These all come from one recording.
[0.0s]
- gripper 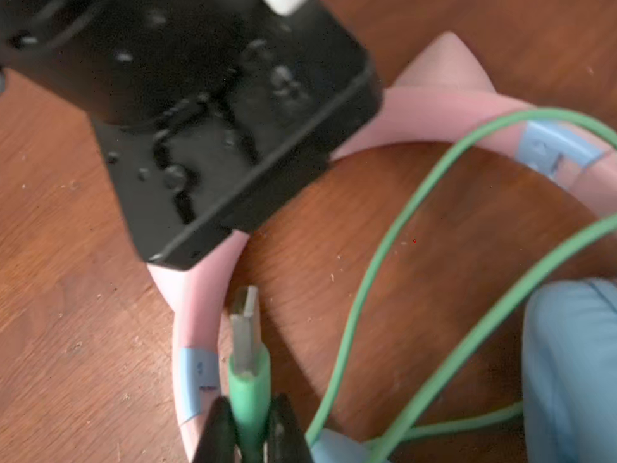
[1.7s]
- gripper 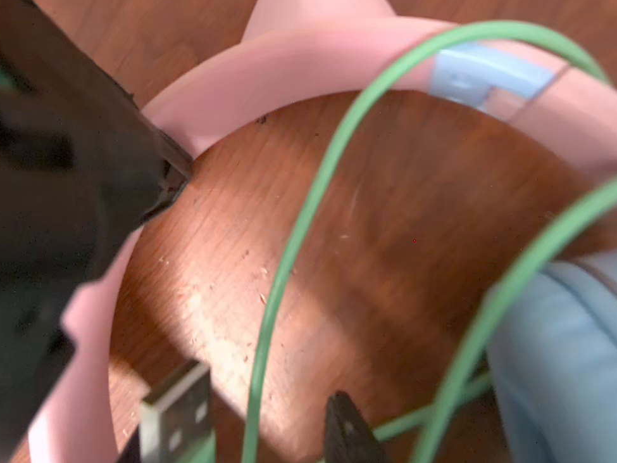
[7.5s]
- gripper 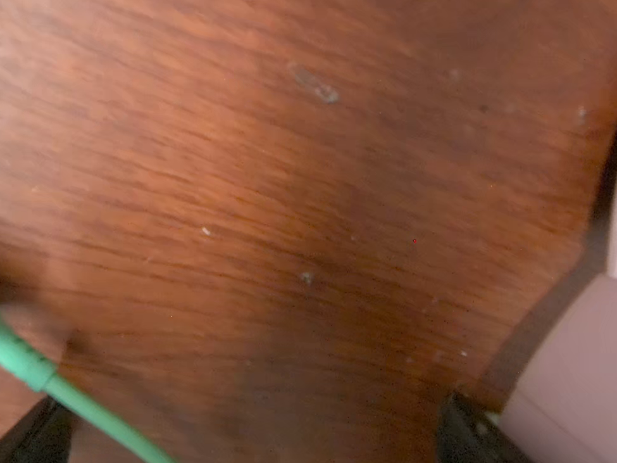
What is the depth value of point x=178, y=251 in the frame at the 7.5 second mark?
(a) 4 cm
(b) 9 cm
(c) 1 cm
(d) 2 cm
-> b
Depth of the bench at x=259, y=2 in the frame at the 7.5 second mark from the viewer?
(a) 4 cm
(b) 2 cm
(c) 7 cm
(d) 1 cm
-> c
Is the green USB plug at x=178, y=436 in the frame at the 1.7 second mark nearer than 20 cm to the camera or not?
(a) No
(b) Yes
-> b
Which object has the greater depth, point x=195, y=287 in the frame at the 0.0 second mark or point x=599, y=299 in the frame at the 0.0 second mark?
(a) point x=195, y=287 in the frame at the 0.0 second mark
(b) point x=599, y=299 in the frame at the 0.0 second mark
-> a
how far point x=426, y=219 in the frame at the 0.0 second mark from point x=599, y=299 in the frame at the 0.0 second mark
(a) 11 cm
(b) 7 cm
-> b
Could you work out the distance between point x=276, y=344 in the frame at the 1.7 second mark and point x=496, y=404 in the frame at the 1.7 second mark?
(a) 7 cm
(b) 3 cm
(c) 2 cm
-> a
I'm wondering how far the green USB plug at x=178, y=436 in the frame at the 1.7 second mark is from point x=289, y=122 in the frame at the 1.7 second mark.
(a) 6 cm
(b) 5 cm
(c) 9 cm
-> c
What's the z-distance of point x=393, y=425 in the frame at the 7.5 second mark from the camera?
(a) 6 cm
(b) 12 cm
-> b
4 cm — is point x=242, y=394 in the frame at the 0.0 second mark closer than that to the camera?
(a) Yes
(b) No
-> b
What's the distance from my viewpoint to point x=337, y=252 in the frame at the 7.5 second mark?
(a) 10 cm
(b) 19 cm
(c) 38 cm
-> a
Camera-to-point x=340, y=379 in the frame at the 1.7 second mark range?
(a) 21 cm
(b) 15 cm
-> b
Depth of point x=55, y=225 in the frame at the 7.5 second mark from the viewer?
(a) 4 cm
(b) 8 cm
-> b
